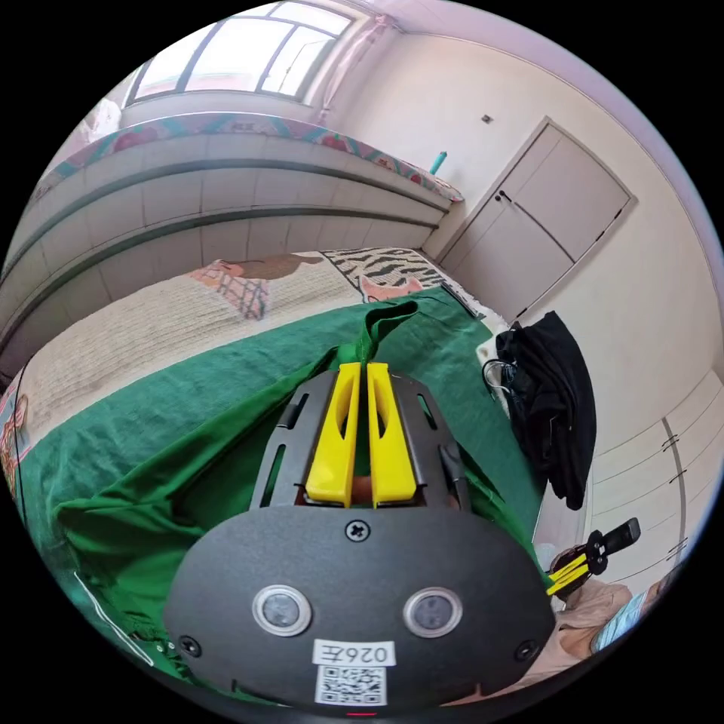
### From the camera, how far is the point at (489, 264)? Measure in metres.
About 1.783 metres

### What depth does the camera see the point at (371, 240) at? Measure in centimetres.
About 144.4 centimetres

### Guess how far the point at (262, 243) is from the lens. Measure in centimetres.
About 86.7 centimetres

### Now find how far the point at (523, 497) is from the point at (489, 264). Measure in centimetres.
About 214.7 centimetres

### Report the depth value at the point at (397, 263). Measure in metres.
About 0.707 metres

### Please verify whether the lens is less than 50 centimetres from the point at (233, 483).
Yep

